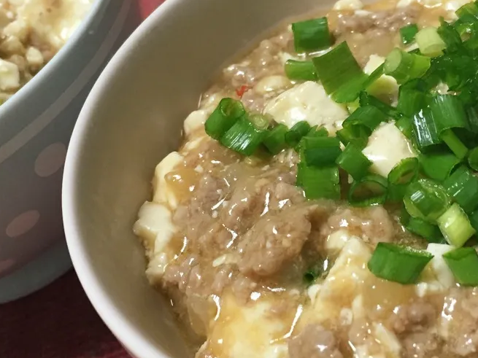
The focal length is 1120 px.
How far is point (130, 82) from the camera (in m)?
0.280
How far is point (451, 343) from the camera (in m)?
0.228
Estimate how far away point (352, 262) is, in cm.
23.3
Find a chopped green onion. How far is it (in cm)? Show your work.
Position in the image: (398, 262)
Edges: (368, 261), (427, 264)
Apparent size = sqrt((427 - 368)**2 + (264 - 261)**2) = 59 px
Physical size ~ 1.2 cm
Distance = focal length * physical size / apparent size = 1120 * 1.2 / 59 = 22.8 cm
